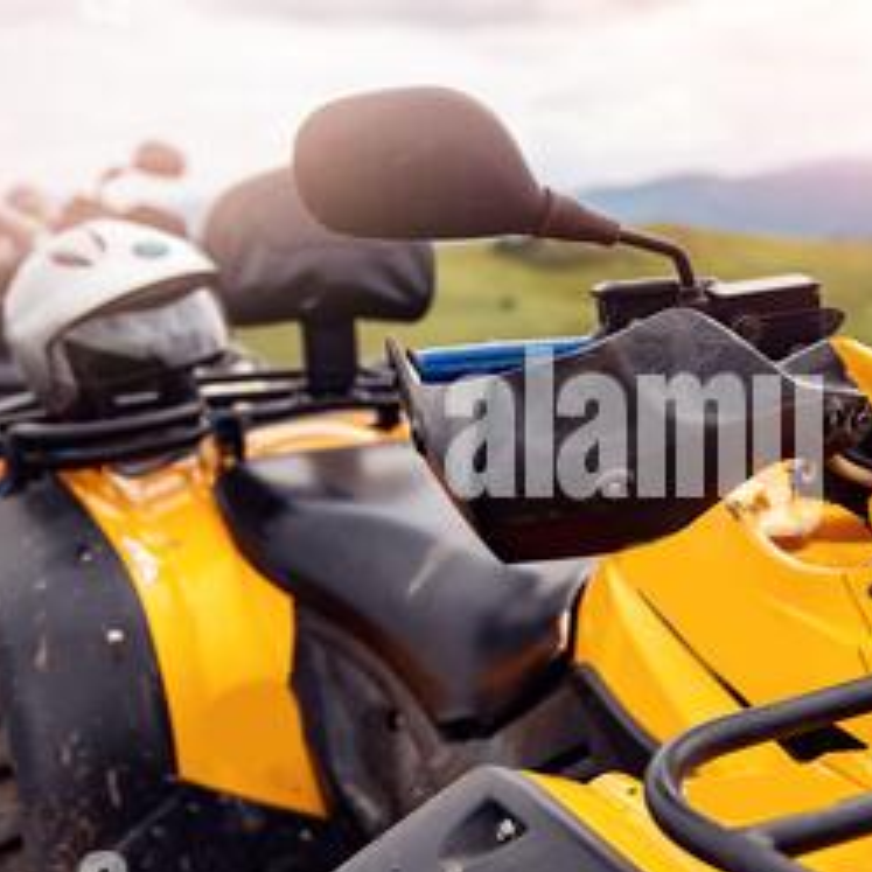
Operator: Does the white helmet surpass 0.62 metres in width?
Robot: Nope.
Operator: Work out whether the black plastic fender seen at (103, 712) or the handguard seen at (621, 436) is the more distant one.
Robot: My answer is the black plastic fender.
